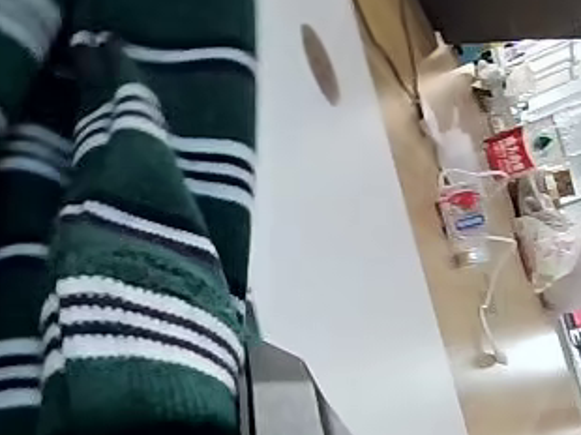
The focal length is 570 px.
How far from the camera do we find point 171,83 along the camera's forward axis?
0.125m

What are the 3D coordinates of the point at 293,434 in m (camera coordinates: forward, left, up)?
(0.066, 0.000, -0.026)

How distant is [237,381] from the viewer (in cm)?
7.4

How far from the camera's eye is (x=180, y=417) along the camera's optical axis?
66mm

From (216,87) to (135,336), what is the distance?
0.071 meters

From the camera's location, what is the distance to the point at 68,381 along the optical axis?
65mm

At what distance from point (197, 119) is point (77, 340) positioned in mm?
64

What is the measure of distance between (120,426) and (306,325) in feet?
0.567

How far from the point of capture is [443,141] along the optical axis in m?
0.661

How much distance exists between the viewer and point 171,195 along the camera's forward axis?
92mm

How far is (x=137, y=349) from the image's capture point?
0.225 feet

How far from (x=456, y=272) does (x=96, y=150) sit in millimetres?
514

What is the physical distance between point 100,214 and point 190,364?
29 mm

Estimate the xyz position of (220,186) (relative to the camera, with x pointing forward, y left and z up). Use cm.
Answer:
(11.4, 1.4, 0.6)

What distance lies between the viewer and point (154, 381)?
0.218ft

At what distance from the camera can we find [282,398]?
7.1 centimetres

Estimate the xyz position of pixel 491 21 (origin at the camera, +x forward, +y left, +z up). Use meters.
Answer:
(0.976, -0.304, 0.290)
